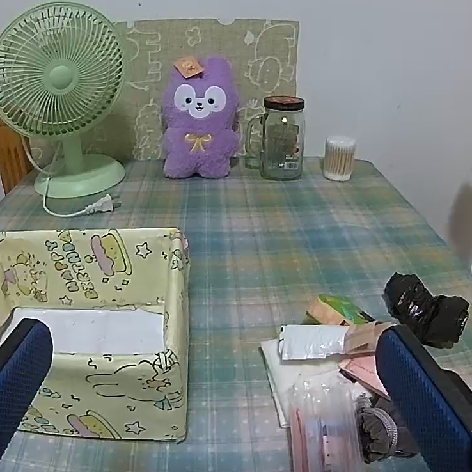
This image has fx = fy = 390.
**Question:** In a top-bottom mirrored copy of this photo, which side shows the yellow cartoon-print fabric box at (92, 396), left or right?
**Answer:** left

**Question:** Suppose the purple plush is to be moved into the green desk fan's column of the photo. Is the needed shift toward the right?
**Answer:** no

**Question:** Suppose this photo were printed on window glass so it reads correctly from indoors. Seen from indoors, is the green desk fan to the left or right of the purple plush?
**Answer:** left

